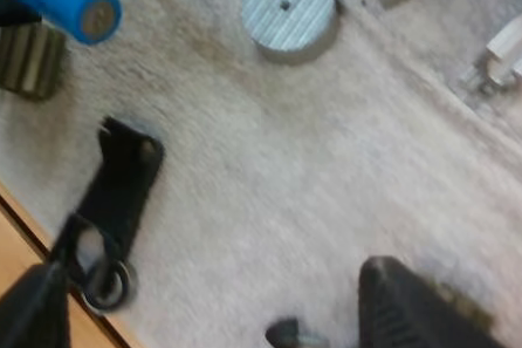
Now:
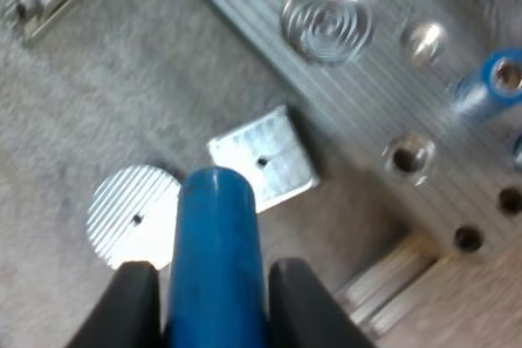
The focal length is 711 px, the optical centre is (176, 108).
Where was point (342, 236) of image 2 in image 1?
[477, 15]
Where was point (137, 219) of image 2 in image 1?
[286, 6]
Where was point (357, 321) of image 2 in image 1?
[498, 72]
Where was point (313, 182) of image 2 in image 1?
out of view
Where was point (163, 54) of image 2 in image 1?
out of view
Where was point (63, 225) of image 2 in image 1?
[215, 37]
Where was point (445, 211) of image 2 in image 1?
out of view
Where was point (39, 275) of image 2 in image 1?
[195, 81]
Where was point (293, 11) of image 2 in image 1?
out of view
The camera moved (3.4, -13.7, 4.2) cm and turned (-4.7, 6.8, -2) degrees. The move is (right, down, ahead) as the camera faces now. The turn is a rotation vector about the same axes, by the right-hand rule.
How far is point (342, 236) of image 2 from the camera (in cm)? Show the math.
Same point in image 1: (477, 15)
Lens distortion: small
Corrected for the turn = (477, 15) rotated by (4.7, -6.8, 2) degrees = (389, -31)
Shift in y = -31 − 236 = -267 px
Pixels from centre = -31 − 108 = -139 px
Depth = (focal length × move down − pixels from centre × move ahead) / shift = (711 × (-13.7) − (-139) × 4.2) / (-267) = (-9740.7 − (-583.8)) / (-267) = -9156.9 / (-267) = 34.3 cm
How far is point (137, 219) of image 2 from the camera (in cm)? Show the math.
Same point in image 1: (286, 6)
Lens distortion: small
Corrected for the turn = (286, 6) rotated by (4.7, -6.8, 2) degrees = (206, -50)
Shift in y = -50 − 219 = -269 px
Pixels from centre = -50 − 108 = -158 px
Depth = (focal length × move down − pixels from centre × move ahead) / shift = (711 × (-13.7) − (-158) × 4.2) / (-269) = (-9740.7 − (-663.6)) / (-269) = -9077.1 / (-269) = 33.7 cm
